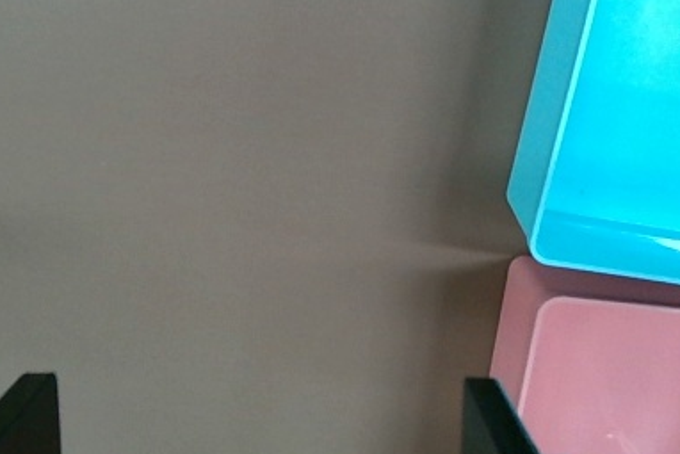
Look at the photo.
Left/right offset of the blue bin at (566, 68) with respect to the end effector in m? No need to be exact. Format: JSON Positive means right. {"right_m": 0.18}
